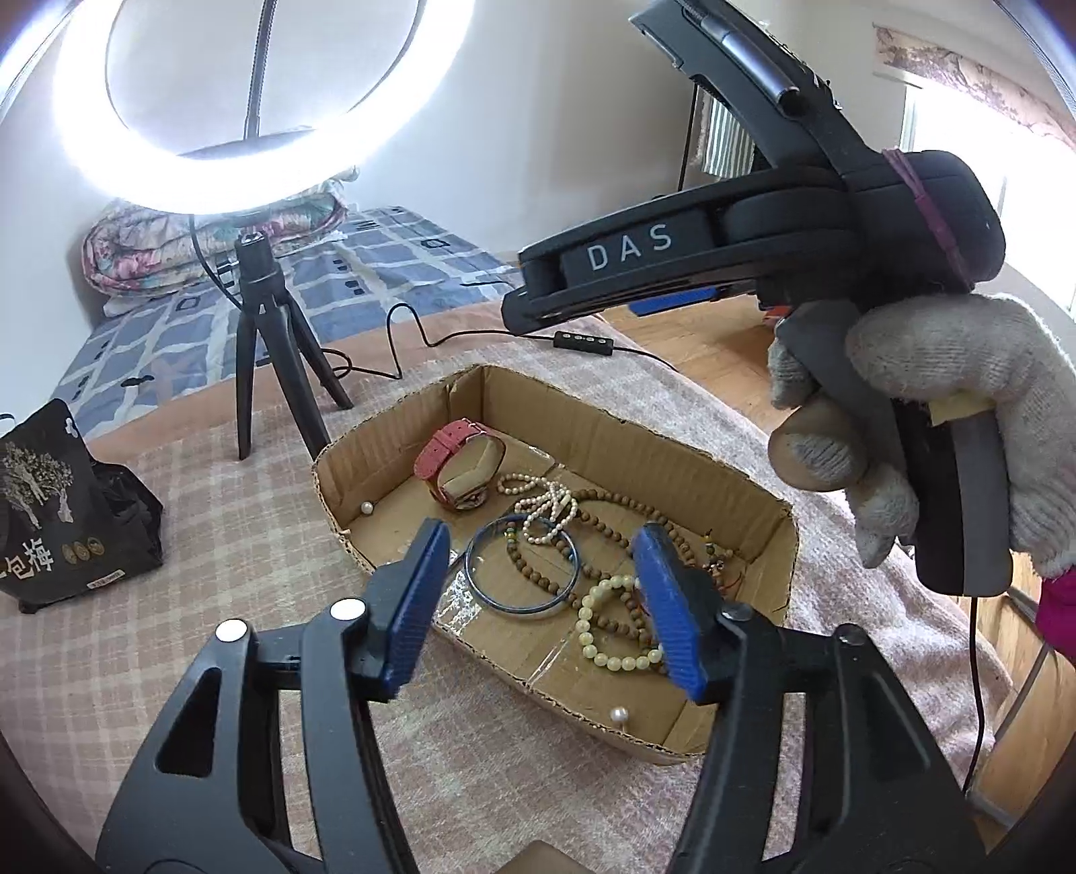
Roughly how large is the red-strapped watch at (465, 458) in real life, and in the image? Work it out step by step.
Actual size: about 5.6 cm
Endpoints: (436, 499), (486, 429)
Size in pixels = sqrt((486 - 436)^2 + (499 - 429)^2) = 86 px
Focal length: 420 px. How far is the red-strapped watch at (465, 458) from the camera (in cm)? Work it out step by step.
Distance from the camera = focal length * actual size / size in pixels = 420 * 5.6 / 86 = 27.3 cm
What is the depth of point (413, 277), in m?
0.692
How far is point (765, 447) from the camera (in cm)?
36.3
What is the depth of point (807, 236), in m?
0.065
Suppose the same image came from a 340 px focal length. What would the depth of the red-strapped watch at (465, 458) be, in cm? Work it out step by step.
Distance from the camera = focal length * actual size / size in pixels = 340 * 5.6 / 86 = 22.1 cm
